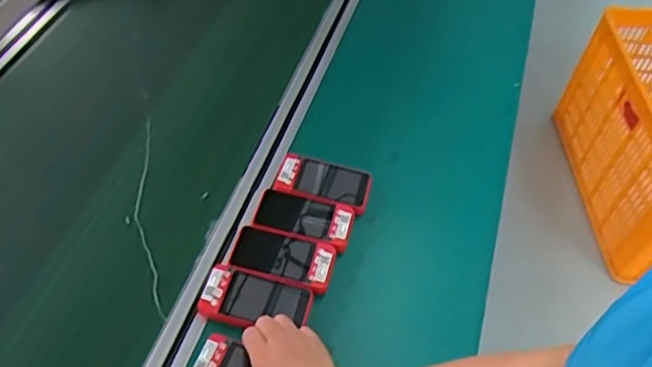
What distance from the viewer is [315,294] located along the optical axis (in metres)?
0.701

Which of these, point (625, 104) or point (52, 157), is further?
point (625, 104)

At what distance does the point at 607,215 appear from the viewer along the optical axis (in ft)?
5.463

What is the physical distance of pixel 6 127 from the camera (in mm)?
811

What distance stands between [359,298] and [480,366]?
0.263 metres

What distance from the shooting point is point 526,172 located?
74.70 inches

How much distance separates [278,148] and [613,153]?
3.870 ft

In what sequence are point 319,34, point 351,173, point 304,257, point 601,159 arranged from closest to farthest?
point 304,257 → point 351,173 → point 319,34 → point 601,159

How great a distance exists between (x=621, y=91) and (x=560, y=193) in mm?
346

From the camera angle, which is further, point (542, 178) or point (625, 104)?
point (542, 178)

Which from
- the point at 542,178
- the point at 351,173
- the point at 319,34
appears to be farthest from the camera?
the point at 542,178

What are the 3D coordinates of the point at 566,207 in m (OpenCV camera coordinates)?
(0.723, 0.071, 1.840)

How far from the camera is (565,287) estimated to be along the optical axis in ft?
6.382

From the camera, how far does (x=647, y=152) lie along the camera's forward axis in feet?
4.956

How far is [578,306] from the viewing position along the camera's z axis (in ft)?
6.431

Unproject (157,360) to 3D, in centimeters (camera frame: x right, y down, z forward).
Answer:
(-17.3, 18.3, 63.1)

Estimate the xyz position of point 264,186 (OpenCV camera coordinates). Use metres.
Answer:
(-0.080, 0.003, 0.794)

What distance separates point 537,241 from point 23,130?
1.535m

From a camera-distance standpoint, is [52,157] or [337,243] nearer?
[337,243]

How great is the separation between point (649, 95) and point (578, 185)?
1.644ft

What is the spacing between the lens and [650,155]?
4.924 feet

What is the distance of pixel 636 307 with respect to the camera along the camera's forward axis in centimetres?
36.8

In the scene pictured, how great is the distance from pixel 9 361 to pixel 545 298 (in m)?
1.672
